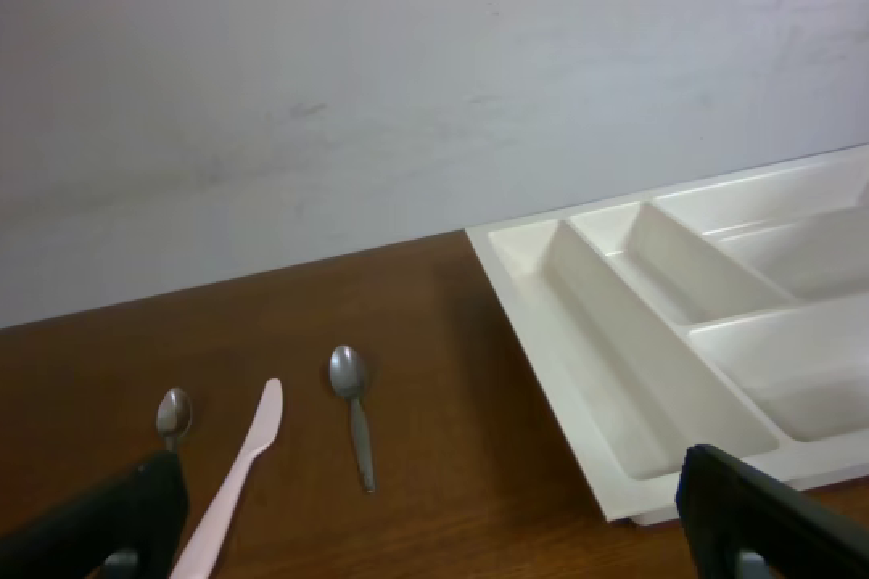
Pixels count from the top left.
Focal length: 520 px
(1) The small silver metal spoon at x=174, y=407 sits on which side of the fingers, left or right?
Solution: Compared with the jaws, the small silver metal spoon at x=174, y=407 is off to the left.
(2) Approach-axis distance from fingertips to the small silver metal spoon at x=174, y=407, please.
Solution: In the gripper's forward direction, the gap from the tips to the small silver metal spoon at x=174, y=407 measures 24.9 cm.
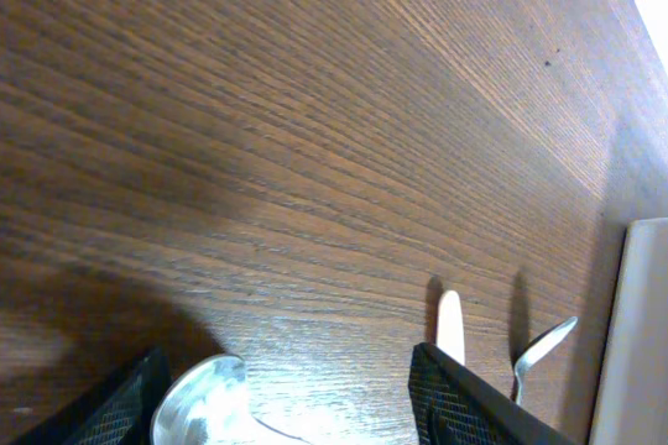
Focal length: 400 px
(3) The metal spoon at x=547, y=340 sits on which side of the fingers, left or right?
Solution: Compared with the jaws, the metal spoon at x=547, y=340 is off to the right.
(4) Approach-axis distance from fingertips to the metal spoon at x=547, y=340, please.
Solution: In the gripper's forward direction, the gap from the tips to the metal spoon at x=547, y=340 measures 9.3 cm.
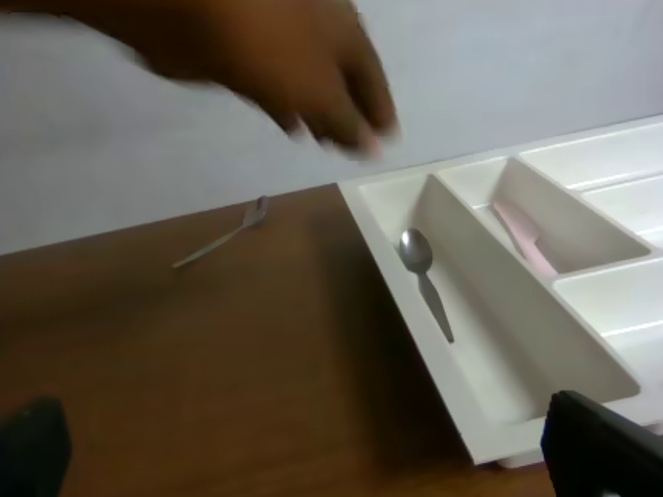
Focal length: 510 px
(5) The metal spoon at x=412, y=250 sits on which side of the fingers, left or right?
Solution: Compared with the jaws, the metal spoon at x=412, y=250 is off to the right.
(6) Approach-axis distance from fingertips to the metal spoon at x=412, y=250, please.
Solution: In the gripper's forward direction, the gap from the tips to the metal spoon at x=412, y=250 measures 35.0 cm.
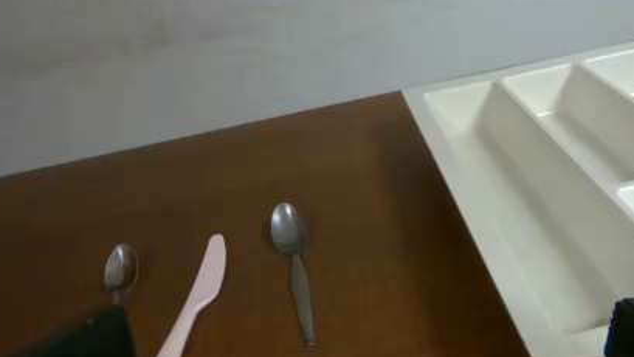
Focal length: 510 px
(7) The small silver metal spoon at x=121, y=263 sits on which side of the fingers, left or right?
Solution: Compared with the jaws, the small silver metal spoon at x=121, y=263 is off to the left.
(8) Approach-axis distance from fingertips to the small silver metal spoon at x=121, y=263, please.
Solution: In the gripper's forward direction, the gap from the tips to the small silver metal spoon at x=121, y=263 measures 24.8 cm.
